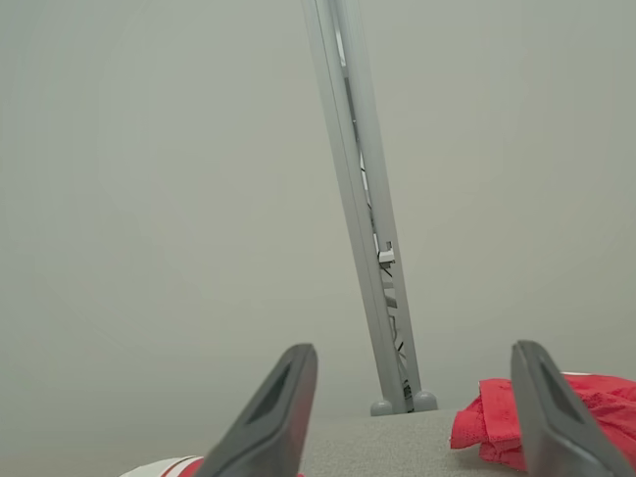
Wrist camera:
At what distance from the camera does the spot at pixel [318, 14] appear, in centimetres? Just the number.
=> 72
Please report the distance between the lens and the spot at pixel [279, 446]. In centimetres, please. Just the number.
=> 8
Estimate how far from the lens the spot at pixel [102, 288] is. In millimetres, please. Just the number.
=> 847
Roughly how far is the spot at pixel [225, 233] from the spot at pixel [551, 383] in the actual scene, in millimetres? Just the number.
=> 732
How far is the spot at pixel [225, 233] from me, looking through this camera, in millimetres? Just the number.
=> 791
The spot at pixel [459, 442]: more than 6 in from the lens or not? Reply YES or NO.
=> YES
